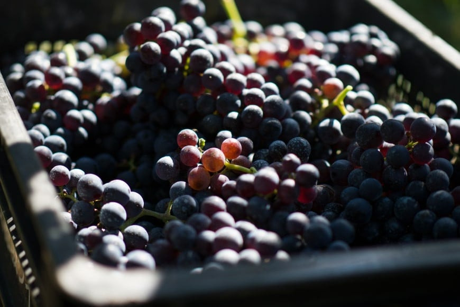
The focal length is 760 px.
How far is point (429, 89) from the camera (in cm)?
54.7
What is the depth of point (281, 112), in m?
0.47
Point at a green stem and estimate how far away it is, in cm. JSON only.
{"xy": [150, 214], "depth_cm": 43.5}
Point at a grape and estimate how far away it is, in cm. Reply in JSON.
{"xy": [107, 254], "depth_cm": 36.9}
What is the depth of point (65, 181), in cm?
44.0
